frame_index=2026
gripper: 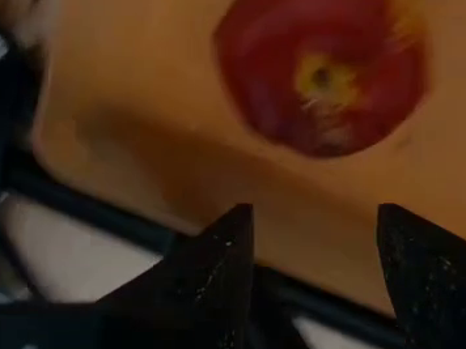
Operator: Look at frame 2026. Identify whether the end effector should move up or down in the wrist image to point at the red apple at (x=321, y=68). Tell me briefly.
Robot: Up, in its own frame.
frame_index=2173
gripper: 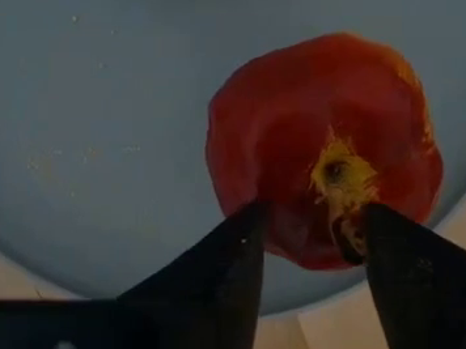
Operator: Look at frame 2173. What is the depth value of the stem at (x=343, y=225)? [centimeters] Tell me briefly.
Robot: Depth: 11.5 centimeters.
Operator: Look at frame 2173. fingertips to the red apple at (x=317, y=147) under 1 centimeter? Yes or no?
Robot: no
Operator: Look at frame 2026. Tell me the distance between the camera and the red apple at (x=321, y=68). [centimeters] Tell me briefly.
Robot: About 13.0 centimeters from the camera.
